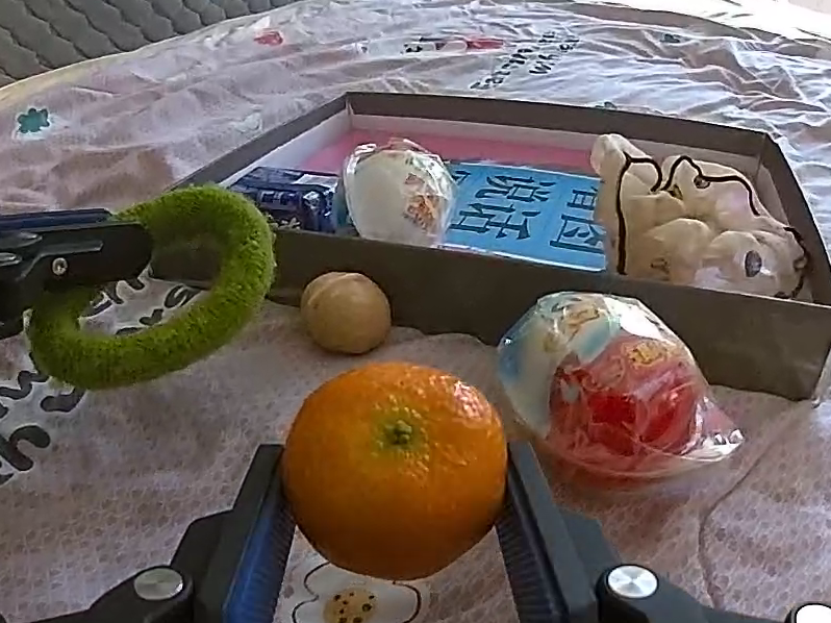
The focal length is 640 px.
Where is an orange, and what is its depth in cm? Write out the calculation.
Location: (395, 453)
Edges: (285, 447), (503, 494)
Size in pixels = sqrt((503 - 285)^2 + (494 - 447)^2) = 223 px
Physical size ≈ 3.6 cm
Distance = focal length * physical size / size in pixels = 640 * 3.6 / 223 = 10.3 cm
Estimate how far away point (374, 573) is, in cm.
10.0
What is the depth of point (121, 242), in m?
0.188
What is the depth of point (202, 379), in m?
0.221
